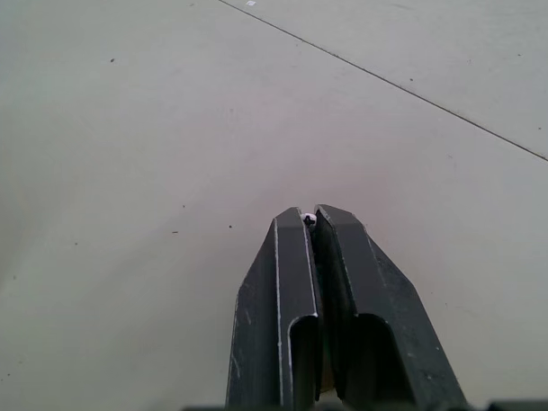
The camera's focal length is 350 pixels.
In this image, the depth of the surface at (212, 158) is roughly 15.0 centimeters.
Comparing the surface at (186, 121) and the surface at (6, 301), the smaller distance from the camera belongs to the surface at (6, 301).
The distance of the surface at (308, 99) from the surface at (212, 158) is about 5.6 centimeters.
